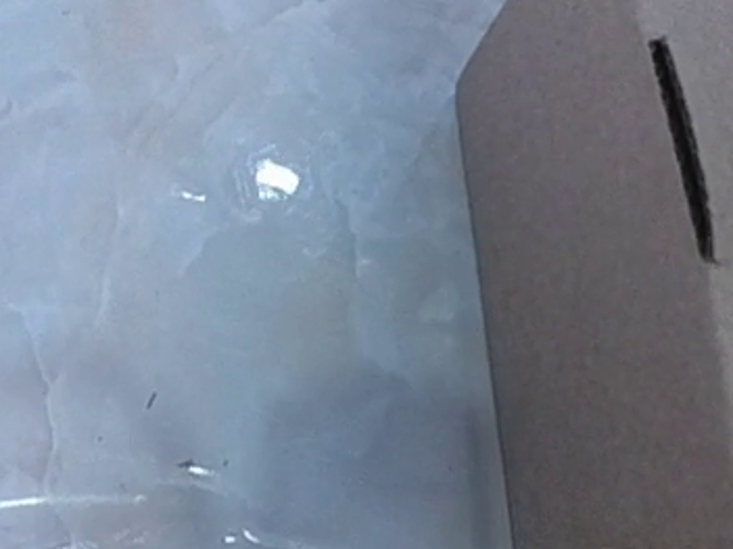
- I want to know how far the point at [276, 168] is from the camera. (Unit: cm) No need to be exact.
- 14cm
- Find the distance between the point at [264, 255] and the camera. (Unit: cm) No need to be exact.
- 13cm
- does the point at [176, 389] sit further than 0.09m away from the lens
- yes
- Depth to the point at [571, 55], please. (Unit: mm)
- 102mm
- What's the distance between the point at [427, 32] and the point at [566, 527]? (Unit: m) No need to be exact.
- 0.11m
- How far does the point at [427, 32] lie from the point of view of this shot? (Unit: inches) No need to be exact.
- 6in
